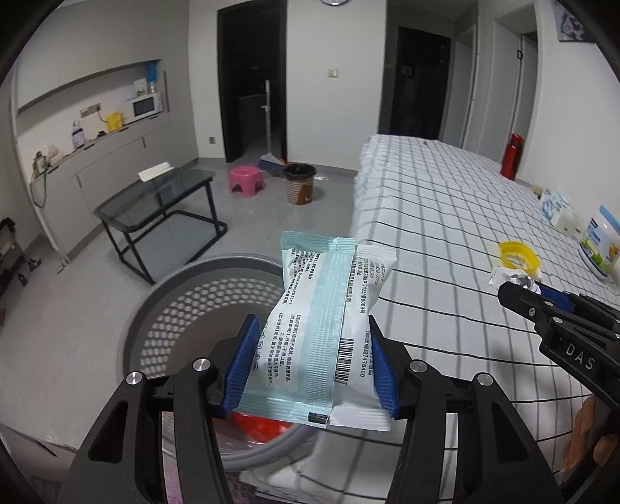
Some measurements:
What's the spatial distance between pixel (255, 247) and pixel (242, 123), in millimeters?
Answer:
The real-world distance between pixel (255, 247) and pixel (242, 123) is approximately 2080 millimeters.
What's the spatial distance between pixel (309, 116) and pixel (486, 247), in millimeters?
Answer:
The real-world distance between pixel (309, 116) and pixel (486, 247) is approximately 2228 millimeters.
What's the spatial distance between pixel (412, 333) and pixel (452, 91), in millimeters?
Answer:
The real-world distance between pixel (412, 333) and pixel (452, 91) is approximately 3553 millimeters.
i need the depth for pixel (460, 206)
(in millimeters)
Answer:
The z-distance from the camera to pixel (460, 206) is 406 millimeters.
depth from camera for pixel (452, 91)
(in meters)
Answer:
From where the picture was taken, pixel (452, 91) is about 2.178 meters away.
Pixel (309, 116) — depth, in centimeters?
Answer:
Pixel (309, 116) sits 202.9 centimeters from the camera.
